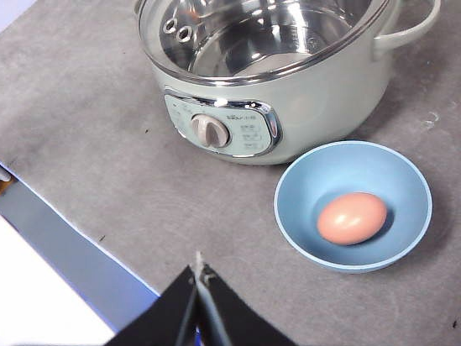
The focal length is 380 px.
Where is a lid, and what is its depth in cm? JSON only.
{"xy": [212, 42], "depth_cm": 43.9}
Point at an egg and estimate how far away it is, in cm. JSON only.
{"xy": [353, 217], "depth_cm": 32.5}
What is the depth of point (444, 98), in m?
0.394
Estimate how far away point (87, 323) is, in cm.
40.5
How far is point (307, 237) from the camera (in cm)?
35.0
